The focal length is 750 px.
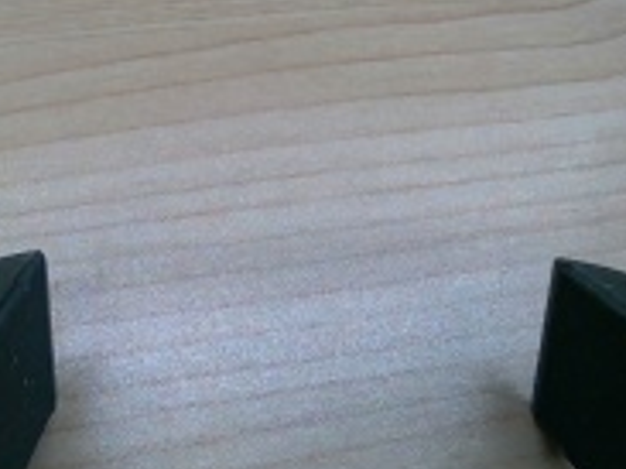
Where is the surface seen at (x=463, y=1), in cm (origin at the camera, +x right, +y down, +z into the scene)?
(2.9, -4.6, 15.5)

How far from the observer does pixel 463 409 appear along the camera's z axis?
11.1 centimetres

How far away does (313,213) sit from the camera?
126 mm

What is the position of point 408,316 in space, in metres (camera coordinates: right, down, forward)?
(0.014, 0.013, 0.118)

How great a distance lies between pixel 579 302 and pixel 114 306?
0.218 ft

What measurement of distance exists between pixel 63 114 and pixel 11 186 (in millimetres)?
17

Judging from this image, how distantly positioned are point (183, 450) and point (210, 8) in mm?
87

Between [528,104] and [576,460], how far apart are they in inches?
2.81

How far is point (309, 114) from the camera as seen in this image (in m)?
0.14

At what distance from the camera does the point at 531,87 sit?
0.14 meters

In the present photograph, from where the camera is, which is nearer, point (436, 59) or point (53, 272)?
point (53, 272)

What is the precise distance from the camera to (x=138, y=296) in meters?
0.11

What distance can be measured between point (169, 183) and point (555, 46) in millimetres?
80

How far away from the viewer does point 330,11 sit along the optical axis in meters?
0.15

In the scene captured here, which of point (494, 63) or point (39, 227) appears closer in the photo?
point (39, 227)

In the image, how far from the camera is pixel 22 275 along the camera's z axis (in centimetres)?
8.4

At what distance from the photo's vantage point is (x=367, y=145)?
134 mm

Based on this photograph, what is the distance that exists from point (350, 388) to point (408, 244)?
0.089ft

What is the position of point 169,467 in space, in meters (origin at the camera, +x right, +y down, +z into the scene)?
(-0.020, 0.033, 0.102)

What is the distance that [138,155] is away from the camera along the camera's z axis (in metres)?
0.13
